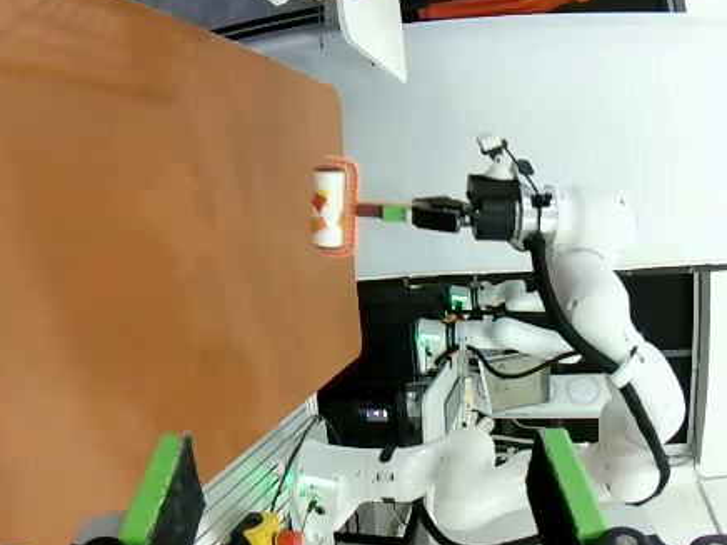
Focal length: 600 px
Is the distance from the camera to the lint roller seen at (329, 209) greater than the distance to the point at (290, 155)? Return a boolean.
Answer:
false
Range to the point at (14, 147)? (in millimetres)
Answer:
Close to 459 millimetres.
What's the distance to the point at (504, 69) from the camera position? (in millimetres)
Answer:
It's 1766 millimetres away.
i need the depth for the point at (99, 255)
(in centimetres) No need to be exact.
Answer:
That's 56 centimetres.
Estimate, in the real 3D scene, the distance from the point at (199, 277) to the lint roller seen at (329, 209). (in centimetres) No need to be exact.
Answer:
~19 centimetres
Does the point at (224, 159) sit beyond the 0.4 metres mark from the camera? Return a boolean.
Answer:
true
